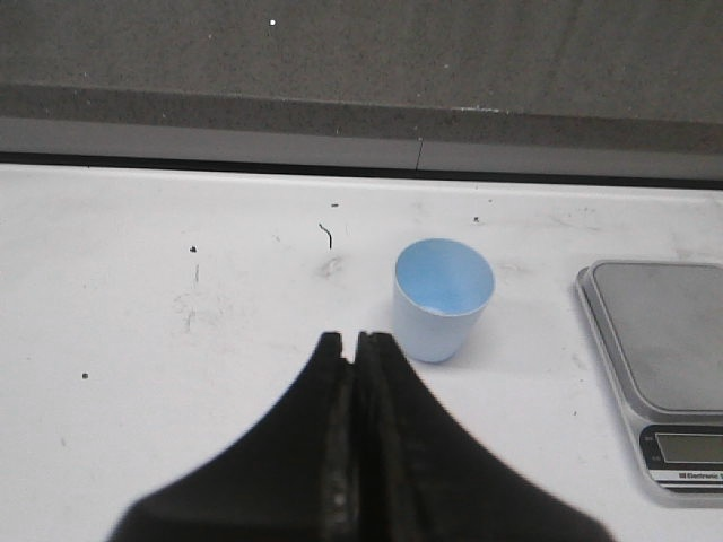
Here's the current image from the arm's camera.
What does the cup measure across?
74 millimetres
